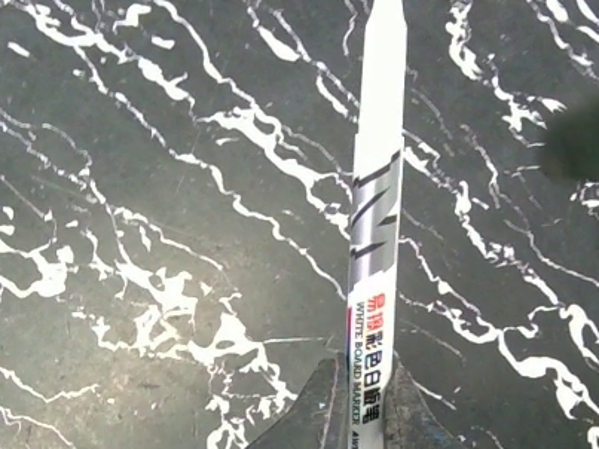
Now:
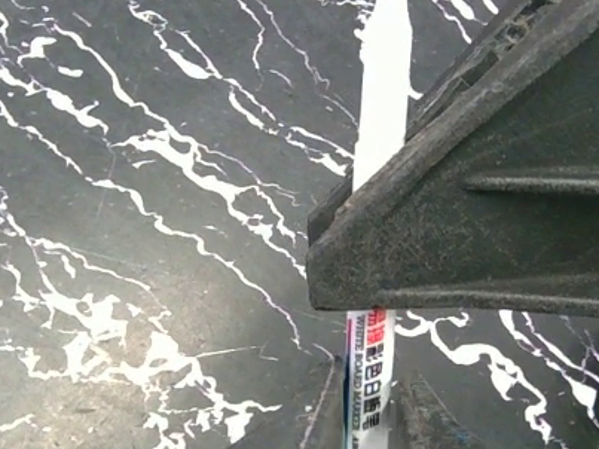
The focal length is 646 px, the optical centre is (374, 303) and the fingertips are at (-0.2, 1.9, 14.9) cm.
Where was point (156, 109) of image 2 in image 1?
[244, 87]
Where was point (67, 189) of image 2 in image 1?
[150, 160]
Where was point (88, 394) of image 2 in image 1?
[154, 370]
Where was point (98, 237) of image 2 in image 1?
[177, 211]
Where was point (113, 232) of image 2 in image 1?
[192, 208]
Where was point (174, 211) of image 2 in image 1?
[253, 192]
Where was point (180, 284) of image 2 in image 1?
[253, 267]
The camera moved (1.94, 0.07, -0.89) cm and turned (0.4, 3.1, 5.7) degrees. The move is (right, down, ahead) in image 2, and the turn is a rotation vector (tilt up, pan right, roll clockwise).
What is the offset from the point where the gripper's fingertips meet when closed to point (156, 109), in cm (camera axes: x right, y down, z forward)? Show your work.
In image 1: (244, 87)
Lens distortion: small
Corrected for the turn = (244, 87) rotated by (-0.4, -3.1, -5.7) degrees = (187, 105)
Shift in x = 187 − 156 = 31 px
Pixels from centre = 187 − 374 = -187 px
Depth = (focal length × move right − pixels from centre × move ahead) ÷ shift = (646 × 1.94 − (-187) × (-0.89)) ÷ 31 = (1253.24 − 166.43) ÷ 31 = 1086.81 ÷ 31 = 35.1 cm
Right of the camera = (x − centre x) × depth ÷ focal length = (156 − 374) × 35.1 ÷ 646 = -11.8 cm
Down from the camera = (y − centre y) × depth ÷ focal length = (109 − 303) × 35.1 ÷ 646 = -10.5 cm
From the fingertips = (right, down, depth) − fingertips = (-11.8, -10.5, 35.1) − (-0.2, 1.9, 14.9) = (-11.6, -12.4, 20.2) cm
Is that point where the fingertips would close? no
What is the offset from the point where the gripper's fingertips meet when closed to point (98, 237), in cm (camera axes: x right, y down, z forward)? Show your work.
In image 1: (177, 211)
Lens distortion: small
Corrected for the turn = (177, 211) rotated by (-0.4, -3.1, -5.7) degrees = (130, 236)
Shift in x = 130 − 98 = 32 px
Pixels from centre = 130 − 374 = -244 px
Depth = (focal length × move right − pixels from centre × move ahead) ÷ shift = (646 × 1.94 − (-244) × (-0.89)) ÷ 32 = (1253.24 − 217.16) ÷ 32 = 1036.08 ÷ 32 = 32.4 cm
Right of the camera = (x − centre x) × depth ÷ focal length = (98 − 374) × 32.4 ÷ 646 = -13.8 cm
Down from the camera = (y − centre y) × depth ÷ focal length = (237 − 303) × 32.4 ÷ 646 = -3.3 cm
From the fingertips = (right, down, depth) − fingertips = (-13.8, -3.3, 32.4) − (-0.2, 1.9, 14.9) = (-13.6, -5.2, 17.5) cm
Is that point where the fingertips would close? no
